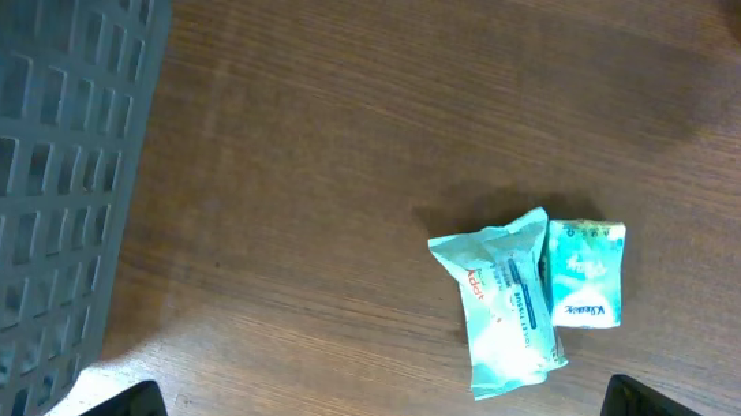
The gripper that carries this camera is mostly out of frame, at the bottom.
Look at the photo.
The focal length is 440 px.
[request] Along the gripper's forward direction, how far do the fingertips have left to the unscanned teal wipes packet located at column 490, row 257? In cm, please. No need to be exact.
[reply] Close to 20 centimetres.
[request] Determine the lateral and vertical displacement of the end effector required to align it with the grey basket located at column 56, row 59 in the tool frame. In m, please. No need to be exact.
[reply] The alignment correction needed for the grey basket located at column 56, row 59 in the gripper's frame is 0.16 metres to the left and 0.06 metres up.
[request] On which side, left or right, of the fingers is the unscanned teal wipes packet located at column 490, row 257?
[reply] Confirmed: right.
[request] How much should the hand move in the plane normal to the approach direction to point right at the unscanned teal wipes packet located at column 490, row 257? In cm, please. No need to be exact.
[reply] Move the gripper 7 centimetres to the right and 7 centimetres down.
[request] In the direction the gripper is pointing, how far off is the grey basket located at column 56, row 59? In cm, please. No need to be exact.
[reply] Around 17 centimetres to go.
